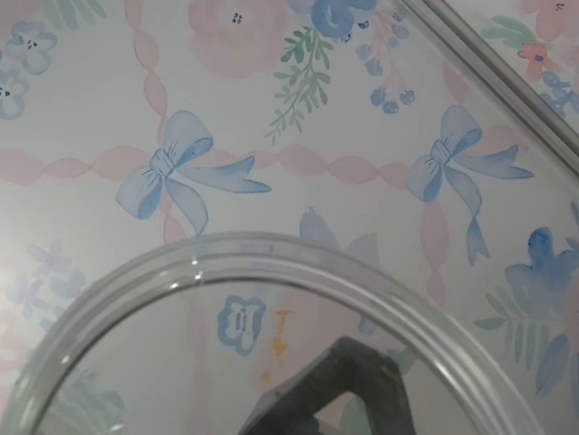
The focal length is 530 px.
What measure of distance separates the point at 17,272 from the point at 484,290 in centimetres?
59.5

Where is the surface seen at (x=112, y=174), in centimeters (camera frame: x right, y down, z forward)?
(-21.7, -4.9, 63.1)

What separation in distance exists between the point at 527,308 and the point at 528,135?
22.9 cm

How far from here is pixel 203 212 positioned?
0.65m

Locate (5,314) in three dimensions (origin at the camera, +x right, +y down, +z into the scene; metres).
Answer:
(-0.328, 0.104, 0.595)

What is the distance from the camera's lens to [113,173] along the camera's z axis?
2.070 feet

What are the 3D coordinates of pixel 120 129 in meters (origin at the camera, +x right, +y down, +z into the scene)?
(-0.209, -0.101, 0.639)

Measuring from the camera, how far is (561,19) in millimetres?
628

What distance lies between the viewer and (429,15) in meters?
0.74

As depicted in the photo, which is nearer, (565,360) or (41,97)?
(41,97)

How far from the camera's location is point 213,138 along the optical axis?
26.25 inches

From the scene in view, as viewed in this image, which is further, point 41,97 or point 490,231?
point 490,231

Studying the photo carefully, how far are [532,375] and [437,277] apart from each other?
0.595ft

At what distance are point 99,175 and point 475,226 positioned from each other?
50.1cm

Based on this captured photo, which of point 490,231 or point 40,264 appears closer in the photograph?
point 40,264

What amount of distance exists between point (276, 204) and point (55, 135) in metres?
0.28

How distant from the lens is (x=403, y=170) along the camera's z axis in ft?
2.37

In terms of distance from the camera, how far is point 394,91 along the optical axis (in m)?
0.73

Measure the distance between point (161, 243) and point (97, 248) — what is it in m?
0.07

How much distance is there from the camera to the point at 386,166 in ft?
2.36

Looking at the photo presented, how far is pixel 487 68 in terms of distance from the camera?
73.8cm
